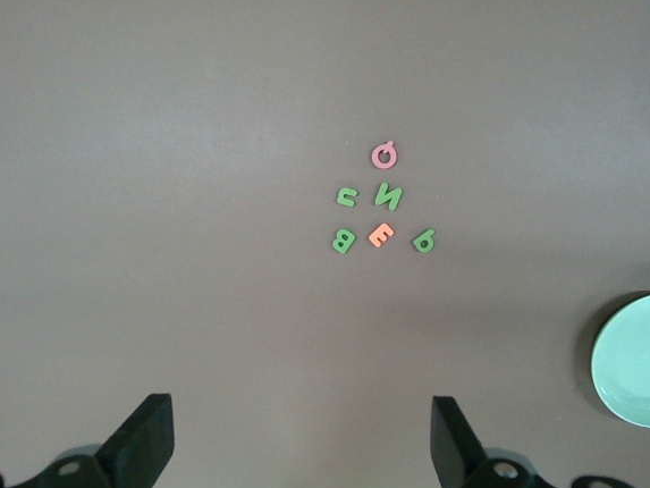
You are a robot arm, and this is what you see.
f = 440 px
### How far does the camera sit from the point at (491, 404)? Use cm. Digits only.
64.4

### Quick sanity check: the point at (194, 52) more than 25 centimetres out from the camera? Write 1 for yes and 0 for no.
1

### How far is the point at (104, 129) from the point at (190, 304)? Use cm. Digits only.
27.7

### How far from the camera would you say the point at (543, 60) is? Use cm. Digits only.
57.9

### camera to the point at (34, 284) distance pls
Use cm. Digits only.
66.3

